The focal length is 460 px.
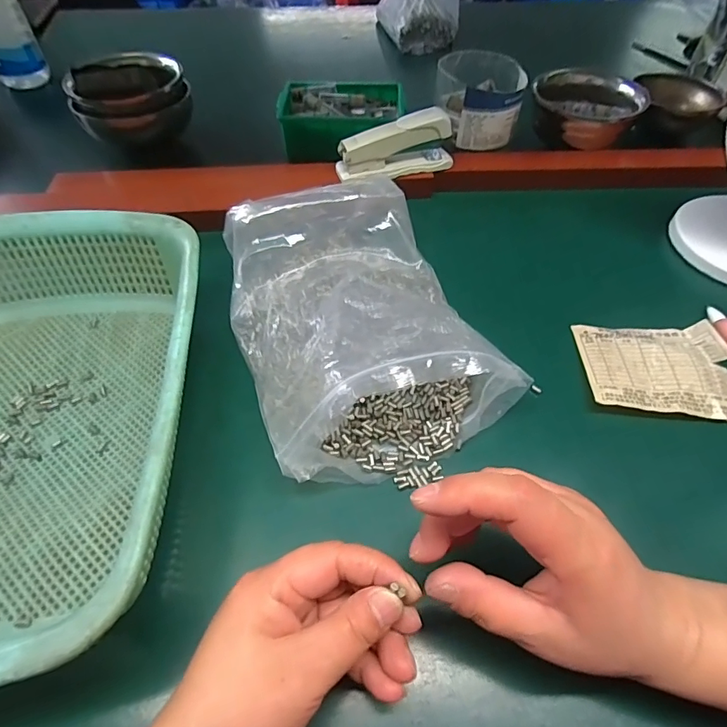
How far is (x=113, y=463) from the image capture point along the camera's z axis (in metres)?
0.309

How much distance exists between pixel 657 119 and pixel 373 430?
22.06 inches

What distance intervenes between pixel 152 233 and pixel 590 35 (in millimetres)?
1570

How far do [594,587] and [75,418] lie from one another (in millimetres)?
337

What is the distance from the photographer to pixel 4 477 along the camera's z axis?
30.2 cm

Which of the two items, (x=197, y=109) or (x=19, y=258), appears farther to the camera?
(x=197, y=109)

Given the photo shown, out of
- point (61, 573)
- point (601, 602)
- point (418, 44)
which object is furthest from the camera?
point (418, 44)

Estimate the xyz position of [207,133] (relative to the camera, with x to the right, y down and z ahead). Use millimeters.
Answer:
(-278, -409, 820)

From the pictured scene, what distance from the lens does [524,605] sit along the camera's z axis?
0.199 meters

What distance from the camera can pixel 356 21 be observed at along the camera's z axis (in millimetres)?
841

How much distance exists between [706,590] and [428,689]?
0.473ft

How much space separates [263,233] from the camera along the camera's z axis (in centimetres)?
38.0

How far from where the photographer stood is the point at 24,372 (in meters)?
0.351

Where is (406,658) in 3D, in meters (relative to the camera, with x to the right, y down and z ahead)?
(0.019, 0.131, 0.205)

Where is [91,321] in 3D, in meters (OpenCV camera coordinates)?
(-0.222, -0.034, 0.376)

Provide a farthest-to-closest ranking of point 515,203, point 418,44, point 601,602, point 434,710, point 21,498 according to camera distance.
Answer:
point 418,44, point 515,203, point 21,498, point 434,710, point 601,602

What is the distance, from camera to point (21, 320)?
14.70 inches

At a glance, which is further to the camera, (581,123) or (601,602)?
(581,123)

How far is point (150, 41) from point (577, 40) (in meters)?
1.274

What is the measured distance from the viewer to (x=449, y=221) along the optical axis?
623 millimetres

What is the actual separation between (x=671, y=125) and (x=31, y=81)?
2.862 feet

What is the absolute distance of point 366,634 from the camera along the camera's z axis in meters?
0.196

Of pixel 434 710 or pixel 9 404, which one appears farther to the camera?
pixel 9 404
